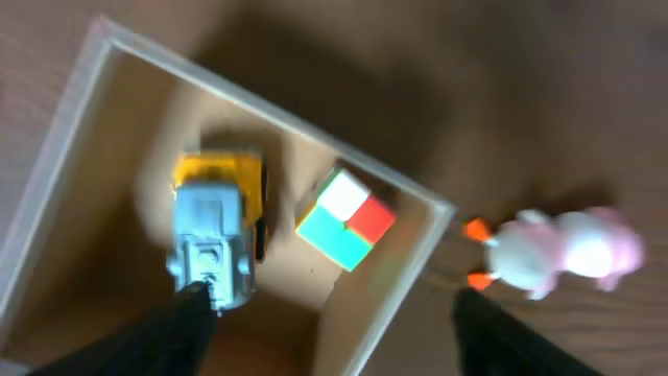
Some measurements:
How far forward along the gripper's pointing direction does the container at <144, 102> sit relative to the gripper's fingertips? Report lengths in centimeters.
approx. 14.1 cm

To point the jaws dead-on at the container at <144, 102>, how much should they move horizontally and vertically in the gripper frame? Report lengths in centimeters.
left by 11.8 cm, up by 3.1 cm

